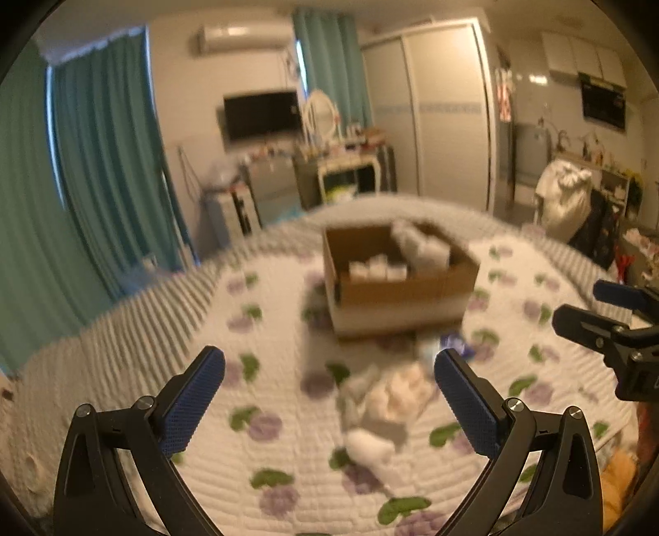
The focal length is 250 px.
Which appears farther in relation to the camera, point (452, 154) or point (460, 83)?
point (452, 154)

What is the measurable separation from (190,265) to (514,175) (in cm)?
374.6

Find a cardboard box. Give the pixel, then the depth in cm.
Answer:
(396, 289), 30.3 cm

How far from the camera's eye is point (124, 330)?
40.0 centimetres

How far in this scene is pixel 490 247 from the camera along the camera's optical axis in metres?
0.518

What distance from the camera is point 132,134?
4.279ft

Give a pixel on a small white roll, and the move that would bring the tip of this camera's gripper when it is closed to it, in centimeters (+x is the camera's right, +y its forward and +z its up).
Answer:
(369, 445), offset (4.3, 8.1, -13.3)

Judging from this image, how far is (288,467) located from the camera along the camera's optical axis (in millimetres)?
221

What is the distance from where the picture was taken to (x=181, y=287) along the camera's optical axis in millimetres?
497

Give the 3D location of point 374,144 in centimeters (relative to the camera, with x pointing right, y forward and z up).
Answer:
(47.0, 224.1, 130.8)

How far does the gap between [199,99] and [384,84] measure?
6.316ft

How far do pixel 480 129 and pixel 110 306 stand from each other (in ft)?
11.380

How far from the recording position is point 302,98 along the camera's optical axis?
200.7 cm

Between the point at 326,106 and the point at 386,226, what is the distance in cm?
234.8

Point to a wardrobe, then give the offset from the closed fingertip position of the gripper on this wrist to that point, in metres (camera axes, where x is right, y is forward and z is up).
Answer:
(449, 116), offset (1.149, 1.696, 1.547)

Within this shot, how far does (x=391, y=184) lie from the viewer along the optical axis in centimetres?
256.4

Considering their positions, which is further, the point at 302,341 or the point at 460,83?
the point at 460,83

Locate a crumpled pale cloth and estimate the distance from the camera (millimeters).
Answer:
(396, 396), 238 millimeters

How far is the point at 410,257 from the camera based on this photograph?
41.2cm

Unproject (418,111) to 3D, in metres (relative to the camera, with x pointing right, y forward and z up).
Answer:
(0.925, 2.059, 1.677)

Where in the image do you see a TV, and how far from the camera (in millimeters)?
(262, 114), 1824 millimeters

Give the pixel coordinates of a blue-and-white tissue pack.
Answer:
[453,344]
